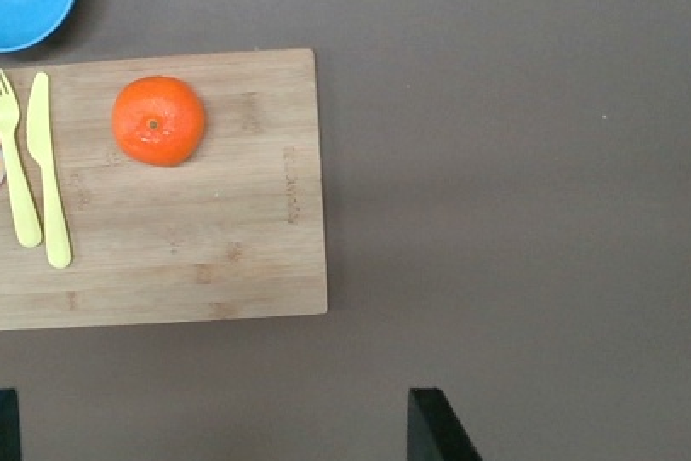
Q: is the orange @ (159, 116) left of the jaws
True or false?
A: True
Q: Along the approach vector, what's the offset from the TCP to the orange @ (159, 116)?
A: About 357mm
